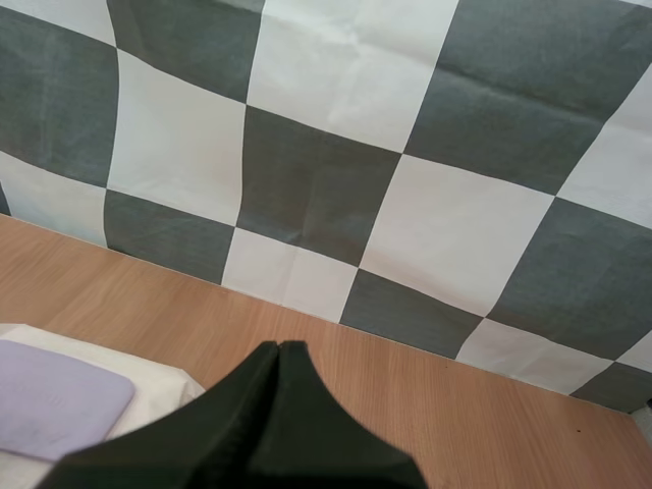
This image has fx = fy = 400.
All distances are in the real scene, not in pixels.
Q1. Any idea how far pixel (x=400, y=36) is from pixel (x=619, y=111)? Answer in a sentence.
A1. The estimated distance from pixel (x=619, y=111) to pixel (x=400, y=36) is 19.6 centimetres.

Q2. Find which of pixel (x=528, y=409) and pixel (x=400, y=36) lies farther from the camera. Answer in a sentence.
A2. Looking at pixel (x=528, y=409) and pixel (x=400, y=36), the one further back is pixel (x=528, y=409).

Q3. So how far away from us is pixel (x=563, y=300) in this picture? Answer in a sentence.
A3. Pixel (x=563, y=300) is at a depth of 42.6 centimetres.

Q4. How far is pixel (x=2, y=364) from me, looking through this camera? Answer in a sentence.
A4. In camera coordinates, pixel (x=2, y=364) has a depth of 26.2 centimetres.

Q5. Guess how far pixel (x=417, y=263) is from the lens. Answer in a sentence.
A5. The photo places pixel (x=417, y=263) at a depth of 44.4 centimetres.

